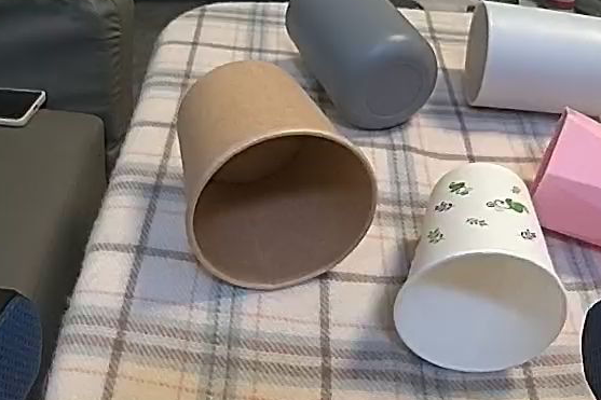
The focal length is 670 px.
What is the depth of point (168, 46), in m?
0.495
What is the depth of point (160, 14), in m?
1.572
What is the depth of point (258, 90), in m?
0.317
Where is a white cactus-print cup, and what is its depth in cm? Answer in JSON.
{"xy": [479, 266], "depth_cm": 25.3}
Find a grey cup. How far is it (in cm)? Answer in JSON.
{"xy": [359, 50], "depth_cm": 39.3}
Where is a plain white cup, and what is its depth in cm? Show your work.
Pixel: (543, 58)
Edge pixels: (541, 112), (552, 11)
Size in pixels = √((552 − 541)² + (112 − 11)²) = 102 px
True size ≈ 6.7 cm
Distance from the camera = focal length × true size ÷ size in pixels = 670 × 6.7 ÷ 102 = 44.0 cm
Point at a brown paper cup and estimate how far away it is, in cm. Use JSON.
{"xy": [274, 190], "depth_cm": 36.6}
